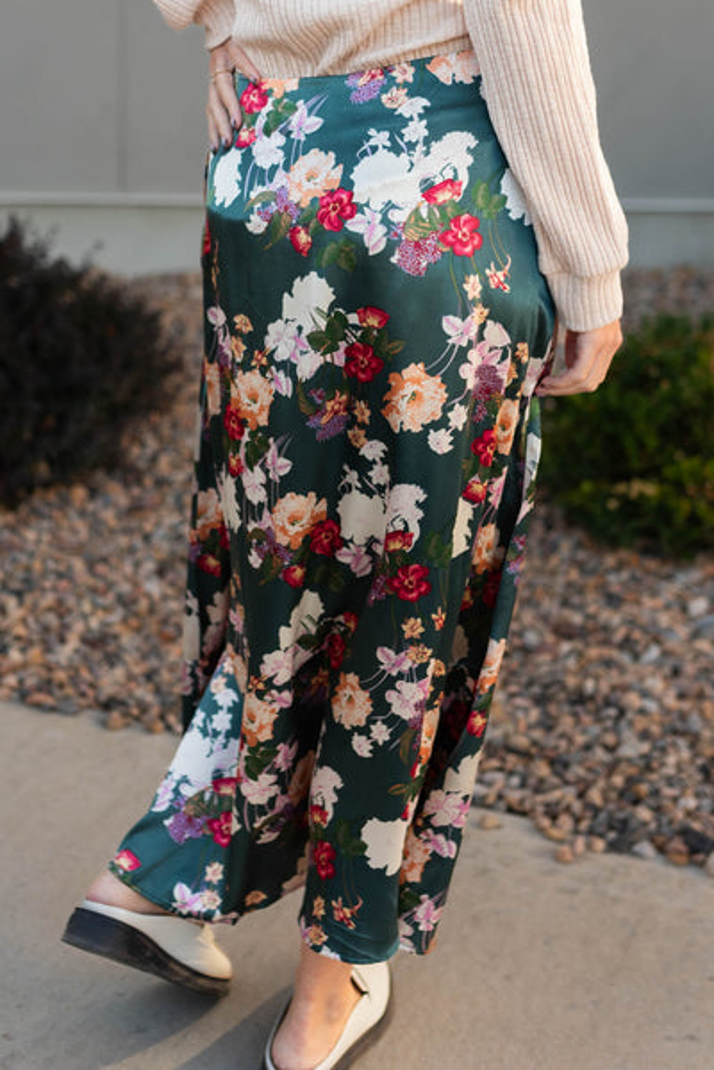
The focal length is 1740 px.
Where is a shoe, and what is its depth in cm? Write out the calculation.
Pixel: (152, 945)
Edge pixels: (70, 917), (232, 972)
Size in the image = √((232 − 70)² + (972 − 917)²) = 171 px
True size ≈ 19.2 cm
Depth = focal length × true size ÷ size in the image = 1740 × 19.2 ÷ 171 = 195.4 cm
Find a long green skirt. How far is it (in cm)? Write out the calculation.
Pixel: (347, 502)
Edge pixels: (311, 945), (397, 66)
Size in the image = √((397 − 311)² + (945 − 66)²) = 883 px
True size ≈ 89.3 cm
Depth = focal length × true size ÷ size in the image = 1740 × 89.3 ÷ 883 = 176.0 cm
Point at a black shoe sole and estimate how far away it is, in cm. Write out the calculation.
Pixel: (134, 951)
Edge pixels: (68, 920), (227, 992)
Size in the image = √((227 − 68)² + (992 − 920)²) = 175 px
True size ≈ 19.1 cm
Depth = focal length × true size ÷ size in the image = 1740 × 19.1 ÷ 175 = 189.9 cm
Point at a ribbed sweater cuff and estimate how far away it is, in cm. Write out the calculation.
Pixel: (588, 299)
Edge pixels: (554, 297), (622, 302)
Size in the image = √((622 − 554)² + (302 − 297)²) = 68 px
True size ≈ 6.6 cm
Depth = focal length × true size ÷ size in the image = 1740 × 6.6 ÷ 68 = 168.9 cm
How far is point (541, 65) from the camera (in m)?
1.59
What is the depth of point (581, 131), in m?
1.61
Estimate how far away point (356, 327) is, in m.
1.67
